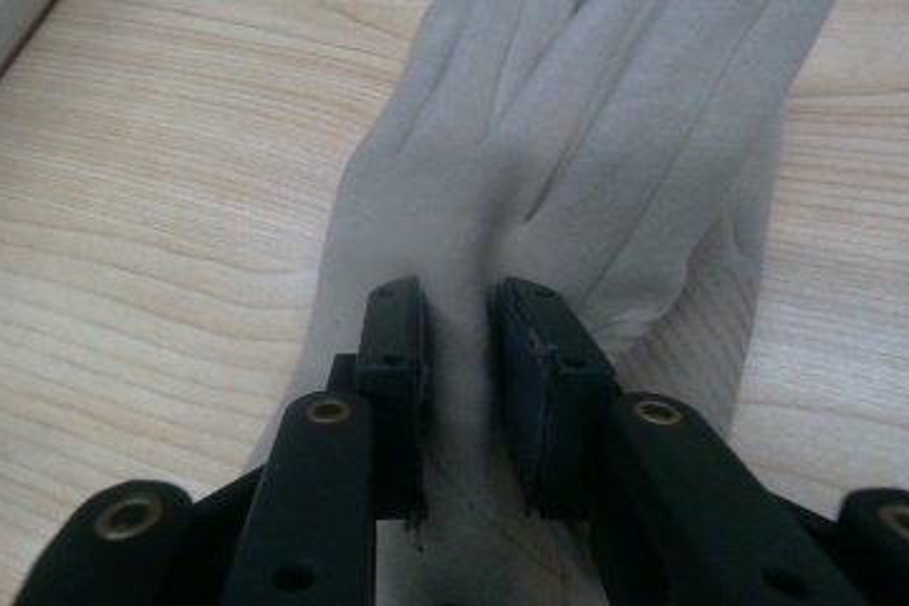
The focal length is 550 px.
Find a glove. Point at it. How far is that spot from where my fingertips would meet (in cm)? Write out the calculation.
Where the fingertips would meet: pixel (448, 344), depth: about 11.2 cm
Glove: pixel (564, 162), depth: about 11.7 cm
Forward = object depth - fingertip depth = 11.7 - 11.2 = 0.5 cm
Right of the fingertips: about 2.5 cm
Down from the fingertips: about -3.9 cm
Total distance = sqrt(forward^2 + right^2 + down^2) = sqrt(0.5^2 + 2.5^2 + (-3.9)^2) = 4.7 cm
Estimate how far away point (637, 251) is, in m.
0.108
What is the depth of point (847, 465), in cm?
10.6
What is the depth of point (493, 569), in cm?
8.9
